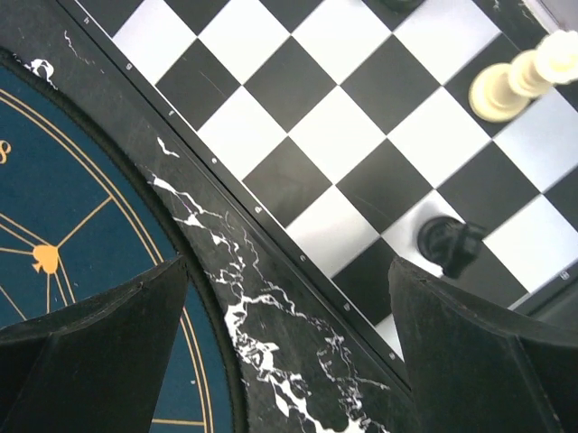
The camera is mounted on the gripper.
What's the depth to pixel (292, 396), in centimeters? Format: JSON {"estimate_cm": 23.8}
Which has the larger distance to the camera, pixel (470, 314) or pixel (360, 354)? Format: JSON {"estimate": "pixel (360, 354)"}
how far apart pixel (293, 405) and pixel (224, 233)
Give it in centimeters. Format: JSON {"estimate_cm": 12.6}
So how far away from us is pixel (553, 137) in this picture, in centimeters? Format: JSON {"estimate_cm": 16.6}
Work out how far pixel (224, 233) is from the camera's viewpoint. Give it in centimeters. Format: JSON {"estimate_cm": 23.4}
need distance pixel (360, 354) to pixel (292, 396)
Give it in centimeters. Format: JSON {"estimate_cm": 5.5}
Estimate the extra distance from the camera to pixel (293, 405) compared with pixel (188, 120). Give it in centimeters. Format: JSON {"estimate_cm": 4.8}
Find the distance between pixel (188, 120) and pixel (470, 314). Give it in centimeters. Format: JSON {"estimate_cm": 16.3}
